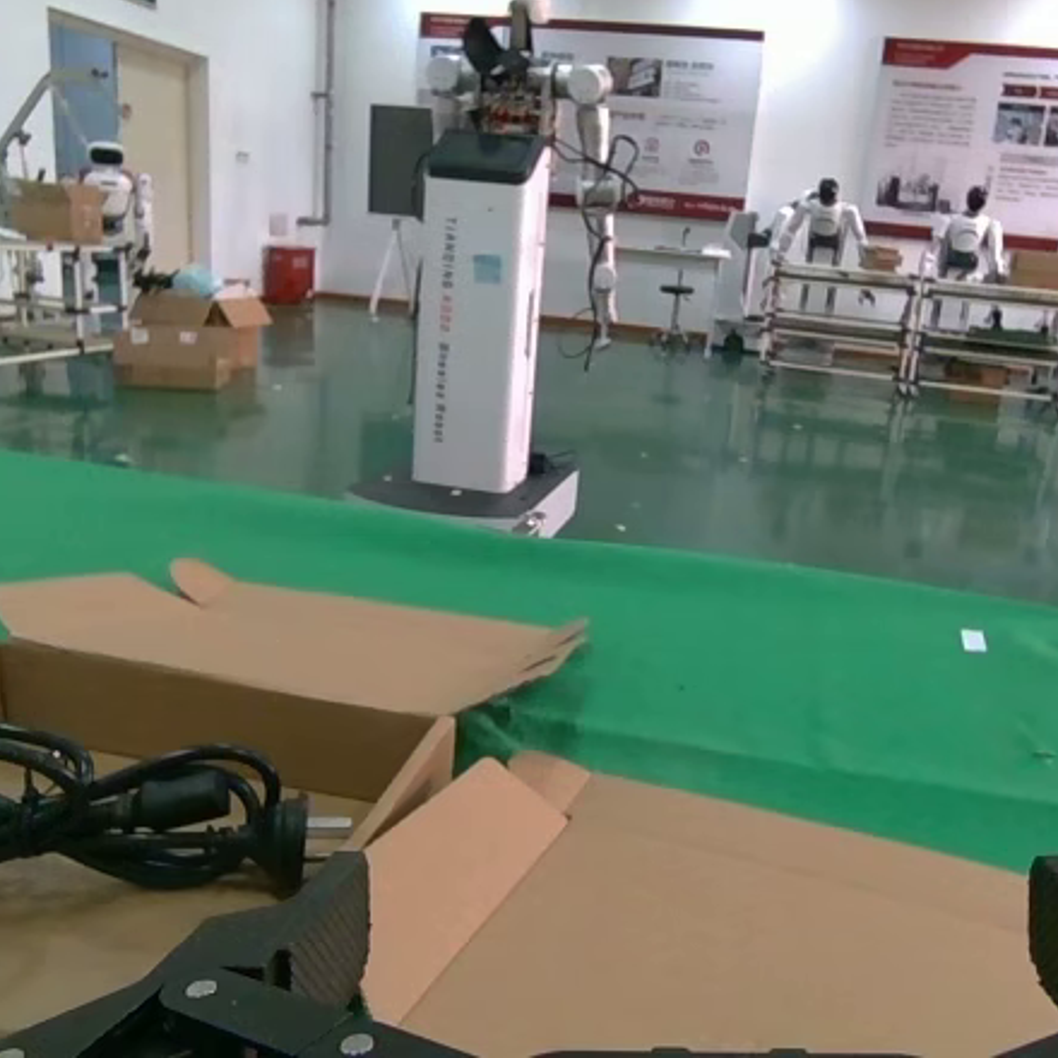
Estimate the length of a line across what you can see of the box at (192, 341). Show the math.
Actual size ≈ 70.8 cm
Edge pixels: (117, 338), (258, 344)
Size in the image = √((258 - 117)² + (344 - 338)²) = 141 px
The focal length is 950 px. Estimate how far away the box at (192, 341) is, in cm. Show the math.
Depth = focal length · actual size / size in the image = 950 · 70.8 / 141 = 477.0 cm
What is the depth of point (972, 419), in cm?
545.0
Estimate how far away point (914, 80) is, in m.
6.179
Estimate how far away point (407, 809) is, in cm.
38.2
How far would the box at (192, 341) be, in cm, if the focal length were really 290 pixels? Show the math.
Depth = focal length · actual size / size in the image = 290 · 70.8 / 141 = 145.6 cm
